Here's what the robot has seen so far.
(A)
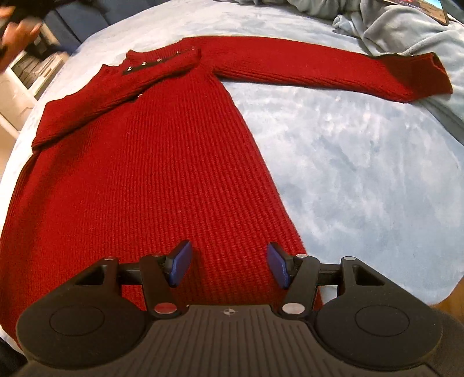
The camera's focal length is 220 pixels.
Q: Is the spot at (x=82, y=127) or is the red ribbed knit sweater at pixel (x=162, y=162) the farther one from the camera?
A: spot at (x=82, y=127)
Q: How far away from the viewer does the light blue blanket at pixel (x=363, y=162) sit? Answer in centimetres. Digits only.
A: 20.4
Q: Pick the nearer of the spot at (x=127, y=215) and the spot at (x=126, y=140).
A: spot at (x=127, y=215)
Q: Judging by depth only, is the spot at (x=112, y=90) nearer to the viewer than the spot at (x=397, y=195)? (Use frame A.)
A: no
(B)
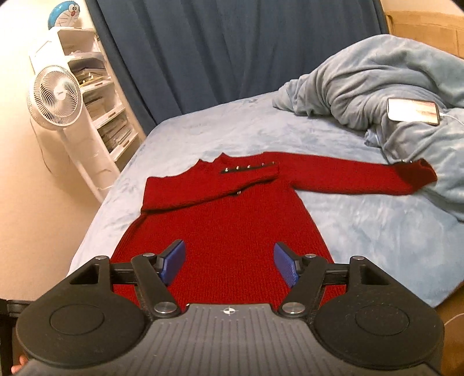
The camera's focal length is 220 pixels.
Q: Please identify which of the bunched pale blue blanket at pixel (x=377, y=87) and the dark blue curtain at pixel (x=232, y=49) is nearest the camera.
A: bunched pale blue blanket
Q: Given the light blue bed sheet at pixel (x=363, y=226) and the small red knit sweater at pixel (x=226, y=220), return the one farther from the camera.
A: small red knit sweater
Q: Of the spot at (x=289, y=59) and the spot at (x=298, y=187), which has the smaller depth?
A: spot at (x=298, y=187)
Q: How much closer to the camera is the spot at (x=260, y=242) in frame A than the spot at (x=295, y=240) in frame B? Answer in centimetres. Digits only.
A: 22.5
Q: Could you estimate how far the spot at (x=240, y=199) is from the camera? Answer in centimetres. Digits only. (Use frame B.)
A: 54.3
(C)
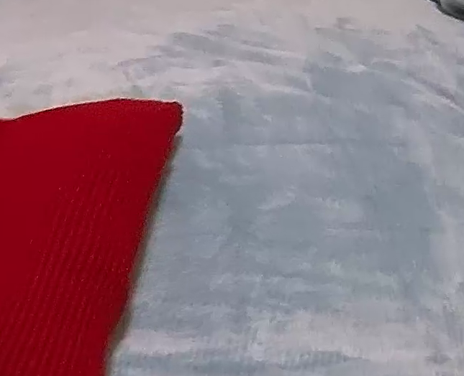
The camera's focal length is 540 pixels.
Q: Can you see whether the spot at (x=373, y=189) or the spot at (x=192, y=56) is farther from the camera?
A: spot at (x=192, y=56)
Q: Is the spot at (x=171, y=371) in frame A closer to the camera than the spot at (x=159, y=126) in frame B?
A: yes
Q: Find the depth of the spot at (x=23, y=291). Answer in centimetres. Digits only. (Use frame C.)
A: 31.2
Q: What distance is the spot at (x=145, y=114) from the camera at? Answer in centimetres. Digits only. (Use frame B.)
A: 145.0
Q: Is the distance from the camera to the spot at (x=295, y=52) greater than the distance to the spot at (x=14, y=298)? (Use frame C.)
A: yes
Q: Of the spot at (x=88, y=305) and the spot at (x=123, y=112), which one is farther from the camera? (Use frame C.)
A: spot at (x=123, y=112)
